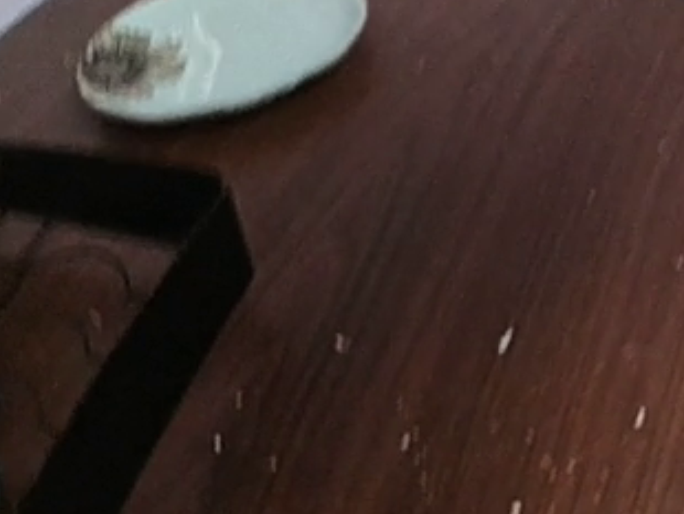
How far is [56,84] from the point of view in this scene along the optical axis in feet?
1.70

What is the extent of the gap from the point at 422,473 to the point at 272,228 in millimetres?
154

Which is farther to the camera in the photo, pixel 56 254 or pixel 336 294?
pixel 56 254

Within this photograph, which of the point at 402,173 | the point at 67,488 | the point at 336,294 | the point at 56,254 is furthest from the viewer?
the point at 402,173

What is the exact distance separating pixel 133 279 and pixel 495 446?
0.591ft

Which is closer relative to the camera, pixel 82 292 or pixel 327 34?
pixel 82 292

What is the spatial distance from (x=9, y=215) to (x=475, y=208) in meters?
0.25

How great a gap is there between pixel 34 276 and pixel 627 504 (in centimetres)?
29.2

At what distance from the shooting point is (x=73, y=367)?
0.31m

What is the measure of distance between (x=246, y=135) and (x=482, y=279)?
17.5 centimetres

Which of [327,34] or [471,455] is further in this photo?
[327,34]

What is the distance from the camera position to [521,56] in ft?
1.48

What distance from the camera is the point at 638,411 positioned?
0.27m

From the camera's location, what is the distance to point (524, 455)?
0.858ft

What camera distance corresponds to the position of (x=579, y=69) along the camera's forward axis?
1.425ft

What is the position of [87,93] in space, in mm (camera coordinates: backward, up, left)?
(-454, 106, 164)

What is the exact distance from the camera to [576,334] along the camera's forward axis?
29.7 cm

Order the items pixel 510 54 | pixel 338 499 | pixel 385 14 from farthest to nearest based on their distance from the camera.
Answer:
1. pixel 385 14
2. pixel 510 54
3. pixel 338 499

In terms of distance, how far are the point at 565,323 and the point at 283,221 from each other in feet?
0.49

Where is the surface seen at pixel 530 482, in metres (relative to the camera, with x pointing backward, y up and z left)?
(-0.254, -0.082, -0.068)

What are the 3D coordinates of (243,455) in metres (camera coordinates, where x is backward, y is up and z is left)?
(-0.281, -0.076, 0.040)

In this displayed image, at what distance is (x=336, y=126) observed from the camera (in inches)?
16.57

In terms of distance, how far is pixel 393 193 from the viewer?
1.226 feet
